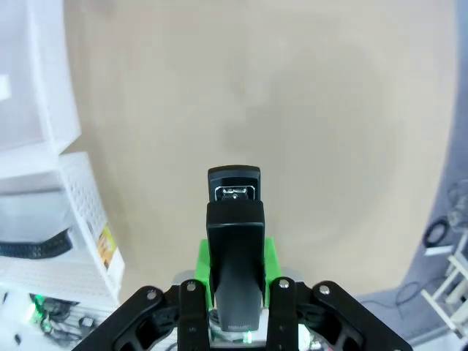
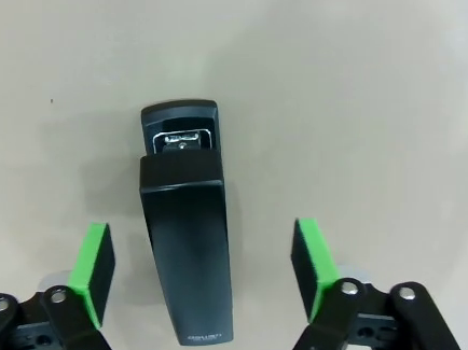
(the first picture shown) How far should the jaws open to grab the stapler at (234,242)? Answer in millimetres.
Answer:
24 mm
